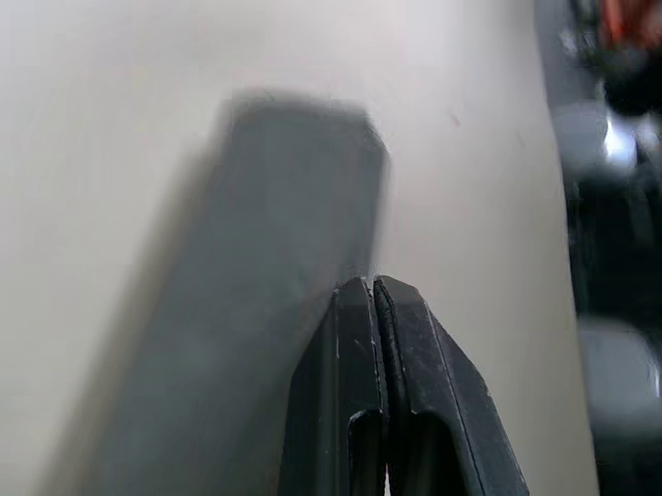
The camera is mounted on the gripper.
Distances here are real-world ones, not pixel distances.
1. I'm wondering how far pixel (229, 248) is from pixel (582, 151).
Approximately 0.416 m.
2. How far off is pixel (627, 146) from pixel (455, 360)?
Approximately 0.427 m.
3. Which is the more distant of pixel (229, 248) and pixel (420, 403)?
Pixel (229, 248).
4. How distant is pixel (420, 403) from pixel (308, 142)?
Approximately 0.094 m.
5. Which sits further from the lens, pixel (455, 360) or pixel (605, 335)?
Pixel (605, 335).
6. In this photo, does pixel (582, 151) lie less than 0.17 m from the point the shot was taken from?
No.
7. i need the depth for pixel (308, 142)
Approximately 0.130 m.
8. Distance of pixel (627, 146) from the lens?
Approximately 0.382 m.
